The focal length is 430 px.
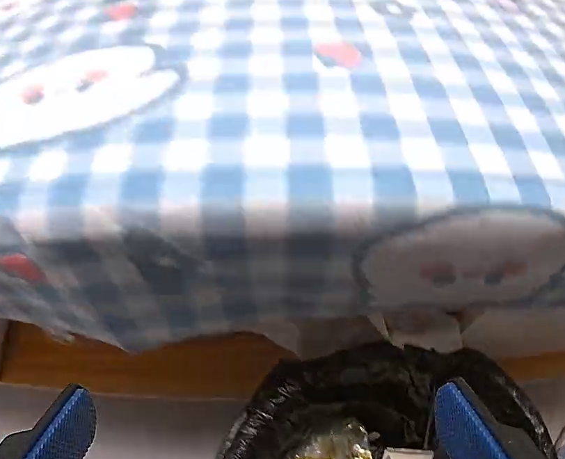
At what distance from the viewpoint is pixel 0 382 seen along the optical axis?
389mm

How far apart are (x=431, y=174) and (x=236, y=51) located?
0.368 feet

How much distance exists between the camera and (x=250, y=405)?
11.91 inches

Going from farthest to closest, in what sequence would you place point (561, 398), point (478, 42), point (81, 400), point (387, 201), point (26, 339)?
point (561, 398)
point (26, 339)
point (478, 42)
point (387, 201)
point (81, 400)

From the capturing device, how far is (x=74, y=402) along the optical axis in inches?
3.59

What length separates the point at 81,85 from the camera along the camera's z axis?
0.187 meters

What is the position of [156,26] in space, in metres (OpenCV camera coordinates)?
(-0.070, -0.118, 0.219)

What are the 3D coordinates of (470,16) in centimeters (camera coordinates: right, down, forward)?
(12.3, -14.2, 23.7)

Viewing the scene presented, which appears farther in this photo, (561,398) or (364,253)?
(561,398)

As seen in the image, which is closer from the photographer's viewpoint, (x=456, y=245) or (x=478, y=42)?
(x=456, y=245)

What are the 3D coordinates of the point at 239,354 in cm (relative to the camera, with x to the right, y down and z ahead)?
(-4.3, 12.3, 40.8)

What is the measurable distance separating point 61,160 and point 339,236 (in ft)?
0.374

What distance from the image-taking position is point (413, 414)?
1.229ft

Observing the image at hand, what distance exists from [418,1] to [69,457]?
296 millimetres

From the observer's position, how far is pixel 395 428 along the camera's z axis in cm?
40.6

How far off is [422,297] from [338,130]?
87 mm

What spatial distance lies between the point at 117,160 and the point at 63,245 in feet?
0.127

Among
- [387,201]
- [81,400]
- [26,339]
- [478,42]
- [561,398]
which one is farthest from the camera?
[561,398]

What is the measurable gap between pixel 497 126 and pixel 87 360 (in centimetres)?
42.6

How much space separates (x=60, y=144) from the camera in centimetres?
16.3

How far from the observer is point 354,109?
17.2cm

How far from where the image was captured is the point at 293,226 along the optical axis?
14.7cm

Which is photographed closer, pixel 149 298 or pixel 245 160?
pixel 245 160
